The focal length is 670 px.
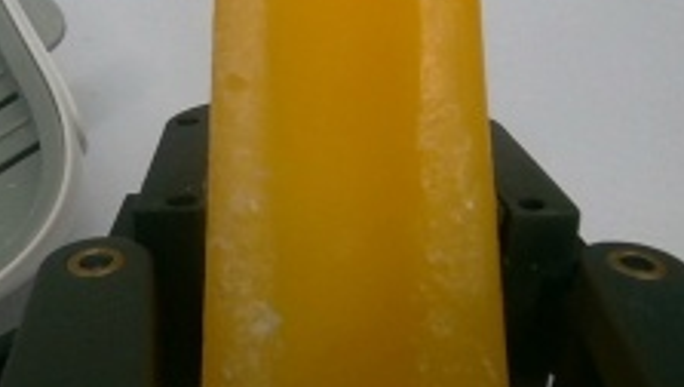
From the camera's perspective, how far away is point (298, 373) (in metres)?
0.071

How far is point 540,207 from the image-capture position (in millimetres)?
86

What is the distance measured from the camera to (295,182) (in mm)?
75

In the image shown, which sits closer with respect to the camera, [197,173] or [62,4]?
[197,173]

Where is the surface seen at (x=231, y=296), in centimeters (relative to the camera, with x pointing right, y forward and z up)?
(-1.2, 7.3, -1.1)

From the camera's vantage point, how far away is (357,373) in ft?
0.235

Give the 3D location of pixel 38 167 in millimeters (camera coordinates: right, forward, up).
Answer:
(-81, 171, 7)

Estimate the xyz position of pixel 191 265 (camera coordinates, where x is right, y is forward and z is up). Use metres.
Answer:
(-0.019, 0.084, -0.009)

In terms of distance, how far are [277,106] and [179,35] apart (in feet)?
0.579

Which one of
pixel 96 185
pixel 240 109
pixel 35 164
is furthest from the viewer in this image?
pixel 96 185

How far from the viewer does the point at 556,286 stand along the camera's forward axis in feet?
0.282

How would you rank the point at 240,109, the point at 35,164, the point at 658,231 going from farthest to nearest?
the point at 658,231 > the point at 35,164 > the point at 240,109

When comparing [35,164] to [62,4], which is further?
[62,4]

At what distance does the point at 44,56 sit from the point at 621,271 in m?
0.154

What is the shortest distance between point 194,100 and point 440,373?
0.179 meters

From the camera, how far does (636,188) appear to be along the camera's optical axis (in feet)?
0.841

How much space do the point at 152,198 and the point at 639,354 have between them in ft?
0.190

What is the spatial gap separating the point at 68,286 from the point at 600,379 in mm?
58

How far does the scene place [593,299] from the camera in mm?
76

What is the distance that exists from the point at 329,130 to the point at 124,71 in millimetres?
175

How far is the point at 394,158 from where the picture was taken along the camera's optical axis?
7.7cm

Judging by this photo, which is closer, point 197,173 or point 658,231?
point 197,173

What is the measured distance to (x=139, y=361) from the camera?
0.062 m
